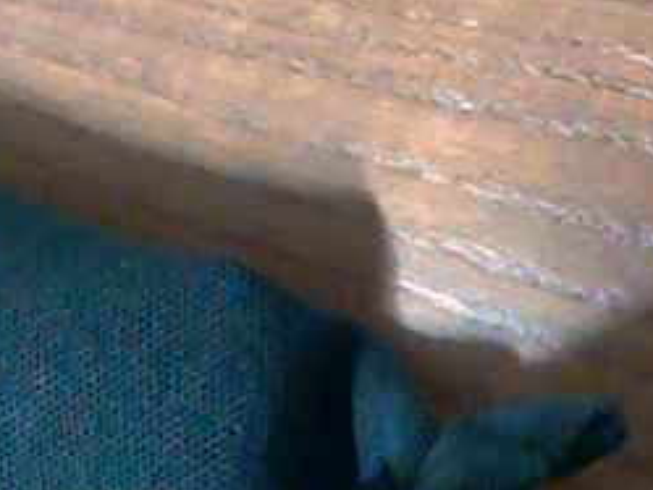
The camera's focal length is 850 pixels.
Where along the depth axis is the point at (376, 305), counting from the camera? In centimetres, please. Looks like 10.4 cm.
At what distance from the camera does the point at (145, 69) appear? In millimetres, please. I'd estimate 120 mm.
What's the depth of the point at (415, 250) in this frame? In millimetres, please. About 101 mm.
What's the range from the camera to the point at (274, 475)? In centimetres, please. I'd estimate 9.5 cm.
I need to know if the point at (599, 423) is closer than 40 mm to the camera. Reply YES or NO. NO
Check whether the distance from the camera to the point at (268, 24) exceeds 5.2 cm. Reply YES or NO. YES
